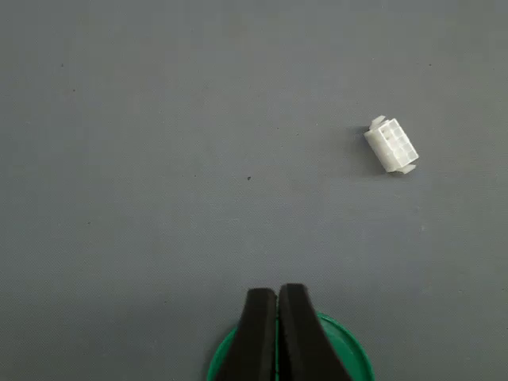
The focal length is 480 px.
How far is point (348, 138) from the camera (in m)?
0.257
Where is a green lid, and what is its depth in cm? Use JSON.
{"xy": [348, 349], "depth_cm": 25.4}
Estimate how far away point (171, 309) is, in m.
0.258
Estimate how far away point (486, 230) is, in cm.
25.6
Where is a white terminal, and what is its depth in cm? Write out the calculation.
Location: (386, 138)
Endpoints: (375, 119), (408, 172)
Size in pixels = √((408 − 375)² + (172 − 119)²) = 62 px
Physical size ≈ 3.2 cm
Depth = focal length × physical size / size in pixels = 480 × 3.2 / 62 = 24.8 cm
